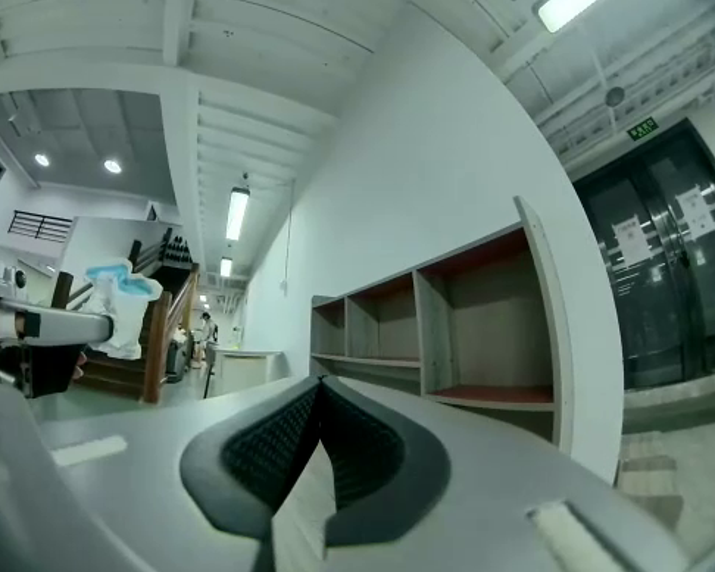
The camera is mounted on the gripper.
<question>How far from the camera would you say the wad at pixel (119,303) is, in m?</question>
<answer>Around 0.137 metres.</answer>
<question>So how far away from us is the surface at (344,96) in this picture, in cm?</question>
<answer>Around 132.6 centimetres.</answer>
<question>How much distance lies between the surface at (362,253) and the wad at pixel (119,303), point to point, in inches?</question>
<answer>Around 33.9 inches.</answer>
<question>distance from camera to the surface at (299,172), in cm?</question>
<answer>Around 202.0 centimetres.</answer>
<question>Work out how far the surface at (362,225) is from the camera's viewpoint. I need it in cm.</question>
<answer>Around 97.6 centimetres.</answer>
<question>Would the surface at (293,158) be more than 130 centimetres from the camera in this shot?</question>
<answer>Yes.</answer>
